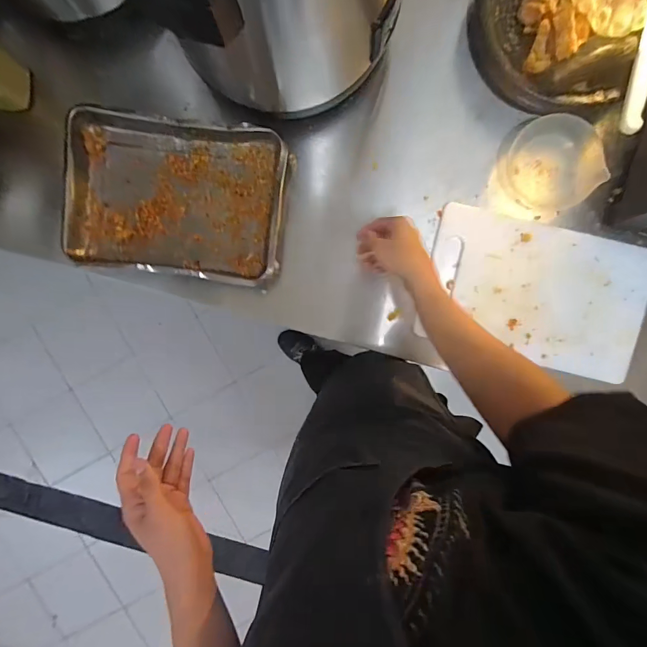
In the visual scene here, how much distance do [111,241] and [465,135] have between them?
69.4 centimetres

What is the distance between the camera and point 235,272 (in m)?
0.72

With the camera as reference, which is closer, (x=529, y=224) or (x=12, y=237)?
(x=529, y=224)

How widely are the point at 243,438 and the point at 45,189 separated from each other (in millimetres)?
1054

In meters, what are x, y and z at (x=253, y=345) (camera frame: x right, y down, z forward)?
(-0.283, 0.101, 1.547)

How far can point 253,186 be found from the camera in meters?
0.75

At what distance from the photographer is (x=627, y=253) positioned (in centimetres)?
68.0

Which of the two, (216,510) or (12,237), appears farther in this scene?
(216,510)

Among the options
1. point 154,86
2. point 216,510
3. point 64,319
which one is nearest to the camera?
point 154,86

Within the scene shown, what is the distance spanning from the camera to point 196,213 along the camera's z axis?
0.75m

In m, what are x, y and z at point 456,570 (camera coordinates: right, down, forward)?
(0.075, 0.140, 0.198)

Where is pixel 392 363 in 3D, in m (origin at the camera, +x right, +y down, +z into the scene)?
(0.121, 0.075, 0.655)

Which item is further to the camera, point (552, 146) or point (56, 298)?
point (56, 298)

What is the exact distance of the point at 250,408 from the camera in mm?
1542

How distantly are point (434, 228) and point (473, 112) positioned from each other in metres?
0.24

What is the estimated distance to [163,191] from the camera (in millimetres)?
750

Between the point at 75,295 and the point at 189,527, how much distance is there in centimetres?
156.0

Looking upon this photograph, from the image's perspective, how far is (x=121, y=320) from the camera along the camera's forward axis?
5.146 ft

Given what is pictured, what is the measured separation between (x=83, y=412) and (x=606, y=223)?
1.89 metres

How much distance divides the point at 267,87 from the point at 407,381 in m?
0.54

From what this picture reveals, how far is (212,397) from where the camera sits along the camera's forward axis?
153.4cm

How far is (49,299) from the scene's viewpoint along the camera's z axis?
5.491ft

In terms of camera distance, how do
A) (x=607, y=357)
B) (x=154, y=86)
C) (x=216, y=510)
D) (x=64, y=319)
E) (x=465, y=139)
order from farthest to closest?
1. (x=64, y=319)
2. (x=216, y=510)
3. (x=154, y=86)
4. (x=465, y=139)
5. (x=607, y=357)
